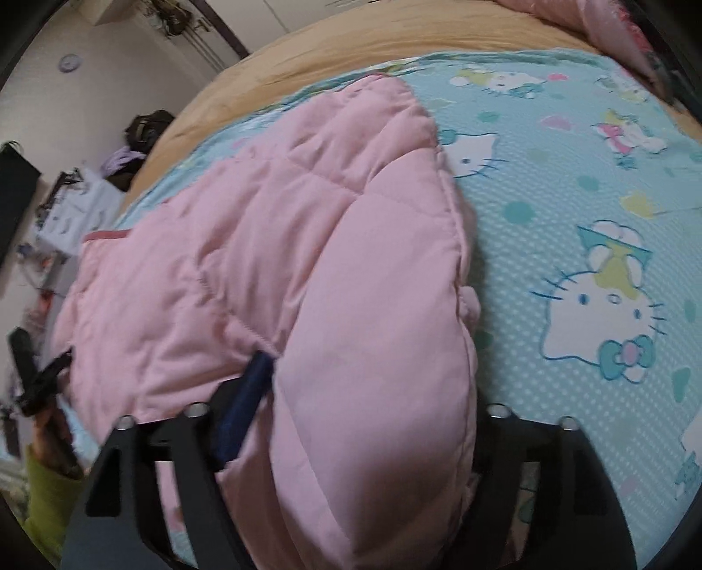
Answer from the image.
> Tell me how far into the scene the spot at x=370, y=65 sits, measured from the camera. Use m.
Roughly 0.317 m from the viewpoint.
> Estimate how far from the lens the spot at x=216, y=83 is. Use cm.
Close to 94.0 cm.
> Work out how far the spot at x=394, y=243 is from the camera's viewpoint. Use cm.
That's 8.1 cm.
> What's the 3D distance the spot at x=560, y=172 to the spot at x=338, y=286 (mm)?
Just about 205 mm.
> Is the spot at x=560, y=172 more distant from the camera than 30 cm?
no
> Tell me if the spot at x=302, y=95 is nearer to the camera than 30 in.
yes
